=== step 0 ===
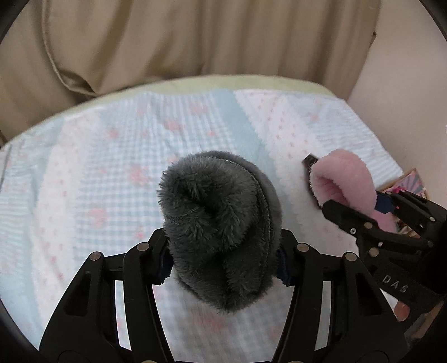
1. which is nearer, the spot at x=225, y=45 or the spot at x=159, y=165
spot at x=159, y=165
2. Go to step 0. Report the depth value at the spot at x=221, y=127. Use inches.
16.4
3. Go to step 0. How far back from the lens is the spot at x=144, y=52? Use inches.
15.8
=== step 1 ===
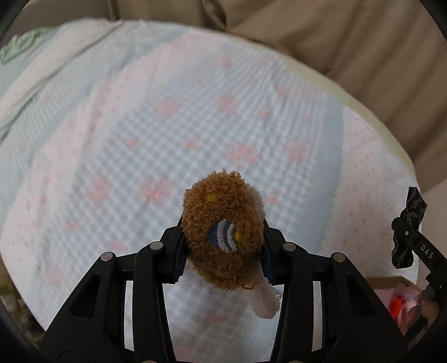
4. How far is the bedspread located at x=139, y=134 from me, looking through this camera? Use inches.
10.6
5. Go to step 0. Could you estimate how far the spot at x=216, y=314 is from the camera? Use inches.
7.8
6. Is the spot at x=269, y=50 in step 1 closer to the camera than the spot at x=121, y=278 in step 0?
no
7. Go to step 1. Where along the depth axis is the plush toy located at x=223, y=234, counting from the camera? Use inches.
3.5
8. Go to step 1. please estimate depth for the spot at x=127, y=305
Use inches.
6.1
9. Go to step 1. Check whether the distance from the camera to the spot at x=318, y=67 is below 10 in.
no
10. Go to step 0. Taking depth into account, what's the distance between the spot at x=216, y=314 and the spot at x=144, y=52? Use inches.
27.1
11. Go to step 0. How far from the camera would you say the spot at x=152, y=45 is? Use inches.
15.5
